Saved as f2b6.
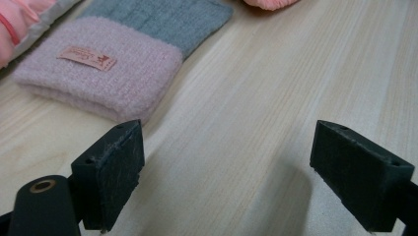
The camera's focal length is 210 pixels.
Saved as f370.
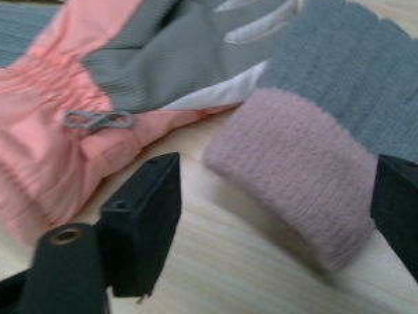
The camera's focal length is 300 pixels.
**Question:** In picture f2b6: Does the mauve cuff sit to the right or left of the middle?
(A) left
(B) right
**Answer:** A

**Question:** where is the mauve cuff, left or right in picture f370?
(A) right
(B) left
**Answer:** A

